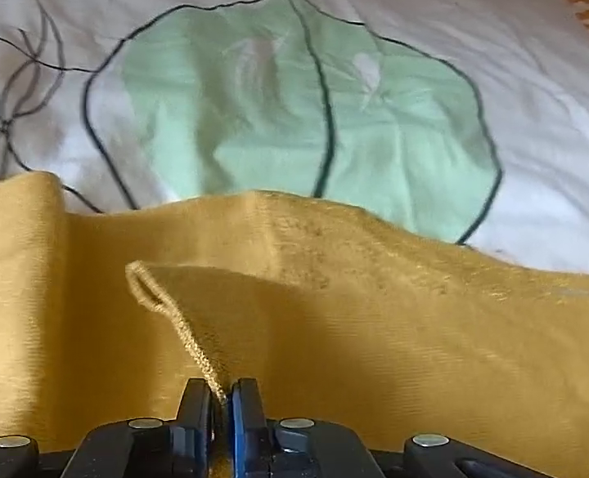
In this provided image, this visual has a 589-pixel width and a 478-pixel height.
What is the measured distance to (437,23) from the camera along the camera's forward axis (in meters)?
0.485

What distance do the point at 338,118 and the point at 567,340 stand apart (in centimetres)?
17.4

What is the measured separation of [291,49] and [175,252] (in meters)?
0.208

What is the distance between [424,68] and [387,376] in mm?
252

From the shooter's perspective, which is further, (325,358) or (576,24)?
(576,24)

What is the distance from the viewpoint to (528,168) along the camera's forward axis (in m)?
0.349

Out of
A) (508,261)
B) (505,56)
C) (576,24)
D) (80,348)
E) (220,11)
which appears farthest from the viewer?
(576,24)

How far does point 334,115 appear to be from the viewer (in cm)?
34.2

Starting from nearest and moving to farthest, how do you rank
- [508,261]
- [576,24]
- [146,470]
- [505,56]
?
[146,470] < [508,261] < [505,56] < [576,24]

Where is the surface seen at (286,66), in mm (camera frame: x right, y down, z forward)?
(-4, -109, 373)

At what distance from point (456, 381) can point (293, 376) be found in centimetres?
6.6

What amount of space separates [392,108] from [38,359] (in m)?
0.259

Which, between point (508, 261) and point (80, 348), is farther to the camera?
point (508, 261)

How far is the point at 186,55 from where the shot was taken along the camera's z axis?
34.5 cm

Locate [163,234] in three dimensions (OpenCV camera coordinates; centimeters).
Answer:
(-5.3, -0.2, 24.4)

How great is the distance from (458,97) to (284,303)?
224 mm

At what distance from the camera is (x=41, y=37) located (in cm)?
32.3

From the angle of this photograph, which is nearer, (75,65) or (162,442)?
(162,442)

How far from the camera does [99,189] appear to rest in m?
0.254

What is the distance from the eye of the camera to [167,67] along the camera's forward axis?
0.333 meters

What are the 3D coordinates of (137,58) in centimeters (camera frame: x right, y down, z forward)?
(-9.0, -10.6, 33.5)

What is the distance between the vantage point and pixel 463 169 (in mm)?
324

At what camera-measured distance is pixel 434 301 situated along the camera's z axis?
250 mm
